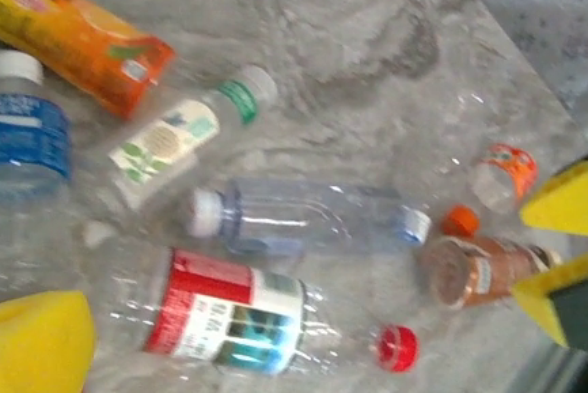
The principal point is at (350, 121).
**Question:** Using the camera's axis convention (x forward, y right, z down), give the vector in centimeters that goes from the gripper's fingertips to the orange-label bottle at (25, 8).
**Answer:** (26.1, -21.9, -11.1)

